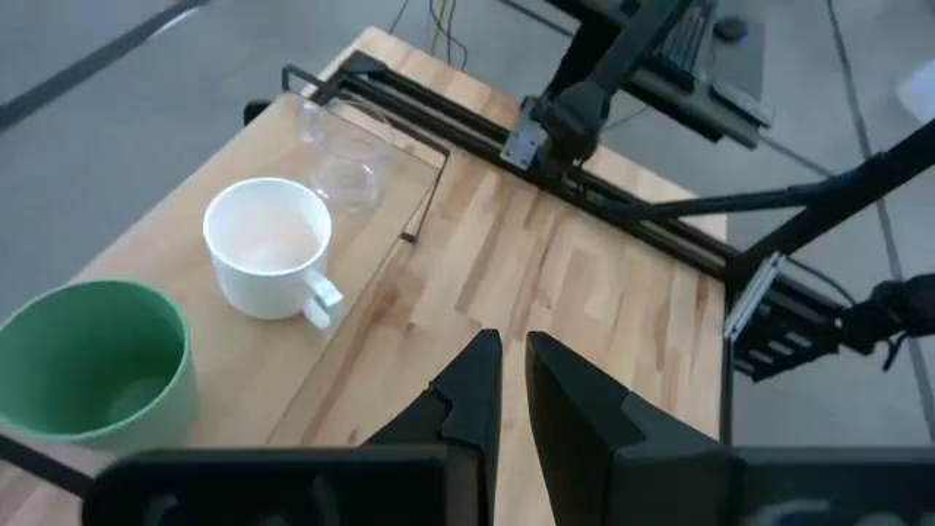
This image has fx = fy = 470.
jaw tips to the white mug @ (x=268, y=218) forward along the tool axis: 25.8 cm
left/right shift for the white mug @ (x=268, y=218): Left: 16.8 cm
EE vertical move in image to aim at the green cup @ (x=98, y=393): Down
